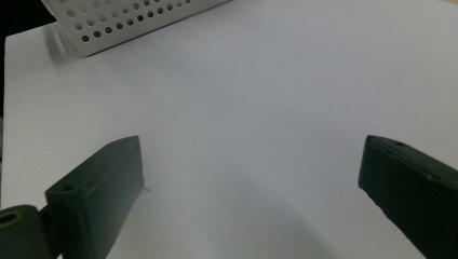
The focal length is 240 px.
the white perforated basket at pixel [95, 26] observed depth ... 29.0 centimeters
